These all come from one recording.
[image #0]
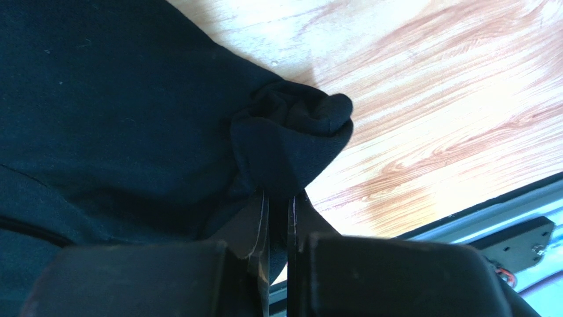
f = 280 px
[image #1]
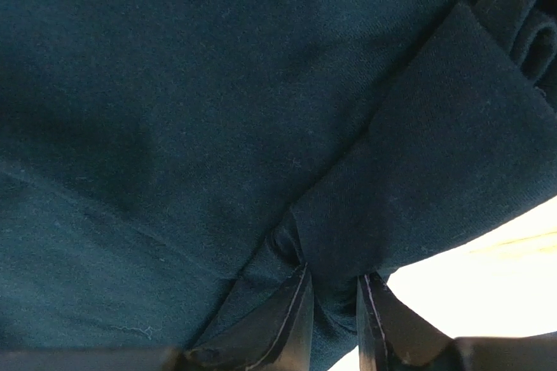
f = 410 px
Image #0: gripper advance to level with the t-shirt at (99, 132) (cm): 1.3
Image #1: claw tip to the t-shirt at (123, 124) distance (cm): 8.3
